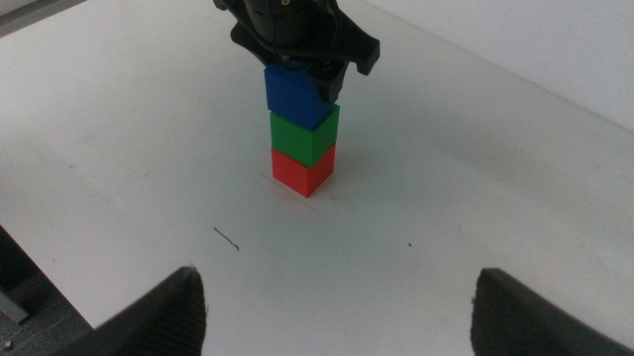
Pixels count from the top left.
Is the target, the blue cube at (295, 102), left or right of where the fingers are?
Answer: The answer is left.
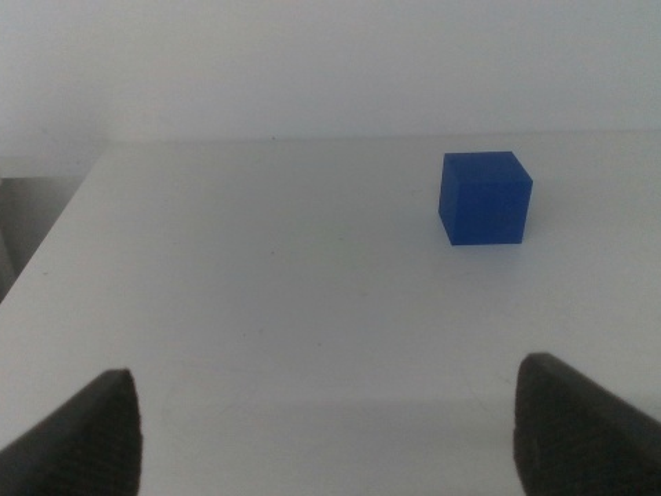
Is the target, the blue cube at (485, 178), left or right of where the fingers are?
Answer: The answer is right.
